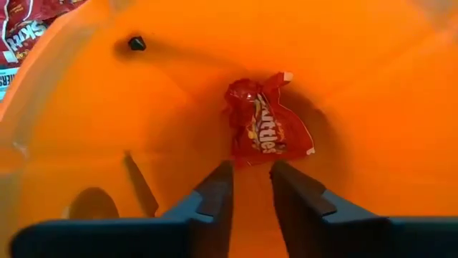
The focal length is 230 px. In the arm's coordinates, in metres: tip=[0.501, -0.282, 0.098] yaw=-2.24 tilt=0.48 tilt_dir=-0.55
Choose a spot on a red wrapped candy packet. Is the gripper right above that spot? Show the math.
Red wrapped candy packet: pixel (266, 129)
Going straight down, the gripper lands at: (252, 164)
Error right in the picture ~ 0.010 m
Error up in the picture ~ 0.026 m
Picture right, in the arm's axes = (cos(yaw), sin(yaw)) = (cos(-2.24), sin(-2.24)) = (-0.620, -0.784)
Picture up, in the arm's axes = (-sin(yaw), cos(yaw)) = (0.784, -0.620)
Move = error right * picture right + error up * picture up = 0.010 * (-0.620, -0.784) + 0.026 * (0.784, -0.620) = (0.014, -0.024) m
New position = tip + move = (0.501, -0.282) + (0.014, -0.024) = (0.515, -0.306) m
Distance to move = sqrt(0.014**2 + (-0.024)**2) = 0.028 m
Lined up (within 0.02 m)? 0.028 >= 0.02, so no
